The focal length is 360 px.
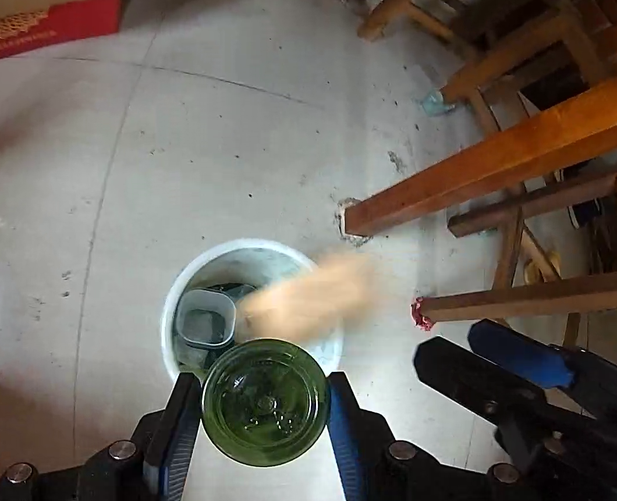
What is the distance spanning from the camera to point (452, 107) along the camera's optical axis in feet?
2.442

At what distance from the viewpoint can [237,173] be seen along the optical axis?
51.8 cm

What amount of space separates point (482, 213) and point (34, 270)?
0.744 m

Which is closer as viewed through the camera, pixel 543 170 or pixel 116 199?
pixel 543 170

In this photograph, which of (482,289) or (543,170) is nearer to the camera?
(543,170)

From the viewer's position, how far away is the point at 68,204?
397mm

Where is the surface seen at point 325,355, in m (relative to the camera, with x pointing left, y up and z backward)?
(-0.019, -0.109, -0.363)

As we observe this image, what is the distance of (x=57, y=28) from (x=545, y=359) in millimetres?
697

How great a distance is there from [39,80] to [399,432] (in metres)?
0.853

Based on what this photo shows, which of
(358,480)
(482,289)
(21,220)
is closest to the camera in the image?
(358,480)

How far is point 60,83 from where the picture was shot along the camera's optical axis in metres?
0.411

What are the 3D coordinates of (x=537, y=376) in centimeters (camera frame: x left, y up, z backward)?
(-11.1, -5.5, -13.8)

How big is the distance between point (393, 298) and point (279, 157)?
0.996 feet

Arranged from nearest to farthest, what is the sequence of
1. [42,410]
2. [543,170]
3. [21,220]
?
[543,170], [42,410], [21,220]

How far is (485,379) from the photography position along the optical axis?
10.4 centimetres

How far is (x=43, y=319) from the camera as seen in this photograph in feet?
1.167

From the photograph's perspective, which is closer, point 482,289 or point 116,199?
point 116,199

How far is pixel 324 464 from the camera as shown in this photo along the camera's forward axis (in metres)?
0.497

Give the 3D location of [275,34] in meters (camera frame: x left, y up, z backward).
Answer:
(0.050, 0.424, -0.609)

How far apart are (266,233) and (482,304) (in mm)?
346

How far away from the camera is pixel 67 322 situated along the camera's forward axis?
1.219 feet

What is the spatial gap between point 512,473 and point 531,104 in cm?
153.7

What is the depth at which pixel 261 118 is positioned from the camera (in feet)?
1.821
